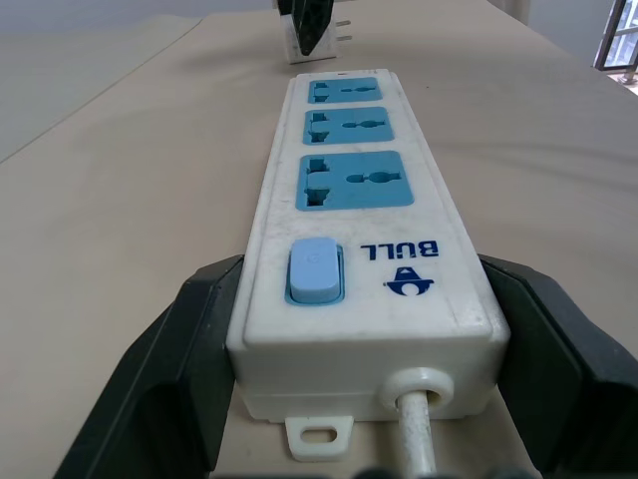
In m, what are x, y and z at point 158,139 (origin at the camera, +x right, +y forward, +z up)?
(-0.091, 0.221, 0.057)

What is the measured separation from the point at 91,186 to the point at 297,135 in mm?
106

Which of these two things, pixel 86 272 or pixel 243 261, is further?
pixel 86 272

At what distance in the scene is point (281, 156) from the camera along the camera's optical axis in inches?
5.31

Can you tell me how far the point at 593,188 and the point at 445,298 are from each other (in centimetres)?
12.8

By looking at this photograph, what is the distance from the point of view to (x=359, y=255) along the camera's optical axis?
90 mm

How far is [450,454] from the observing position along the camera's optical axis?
87 millimetres

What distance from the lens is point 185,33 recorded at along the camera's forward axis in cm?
44.7

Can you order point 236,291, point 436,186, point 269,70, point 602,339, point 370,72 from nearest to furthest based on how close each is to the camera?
1. point 602,339
2. point 236,291
3. point 436,186
4. point 370,72
5. point 269,70

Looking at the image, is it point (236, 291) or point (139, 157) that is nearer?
point (236, 291)

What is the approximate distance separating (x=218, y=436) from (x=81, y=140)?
0.218 meters

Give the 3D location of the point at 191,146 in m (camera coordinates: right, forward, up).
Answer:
(-0.068, 0.210, 0.051)

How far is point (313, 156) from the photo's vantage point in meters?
0.132

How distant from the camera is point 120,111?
261mm

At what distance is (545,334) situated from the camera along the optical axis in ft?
0.223

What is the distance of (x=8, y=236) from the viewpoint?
0.155m

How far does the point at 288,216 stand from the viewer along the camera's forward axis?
0.339 feet

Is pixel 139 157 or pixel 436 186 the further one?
pixel 139 157

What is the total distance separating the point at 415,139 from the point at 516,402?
93 mm

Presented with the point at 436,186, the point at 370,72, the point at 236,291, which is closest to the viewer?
the point at 236,291

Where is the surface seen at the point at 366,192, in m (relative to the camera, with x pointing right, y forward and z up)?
(0.014, 0.113, 0.014)

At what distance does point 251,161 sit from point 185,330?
0.137 meters
